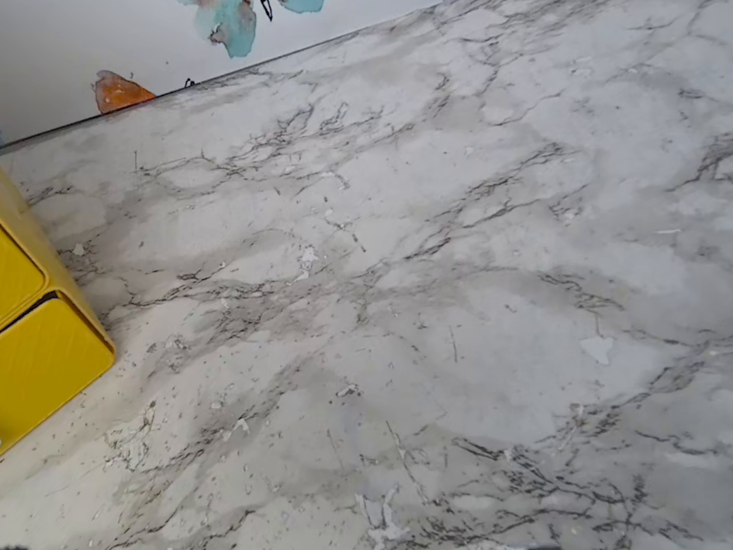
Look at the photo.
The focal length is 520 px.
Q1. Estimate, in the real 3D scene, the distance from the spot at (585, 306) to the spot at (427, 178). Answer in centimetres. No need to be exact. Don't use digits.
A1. Twelve centimetres.

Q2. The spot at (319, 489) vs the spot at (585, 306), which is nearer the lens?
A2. The spot at (319, 489).

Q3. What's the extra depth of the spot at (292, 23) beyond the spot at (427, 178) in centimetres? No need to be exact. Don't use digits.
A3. Eleven centimetres.

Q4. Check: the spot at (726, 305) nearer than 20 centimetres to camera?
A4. No.

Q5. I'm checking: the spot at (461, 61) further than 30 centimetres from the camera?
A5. Yes.

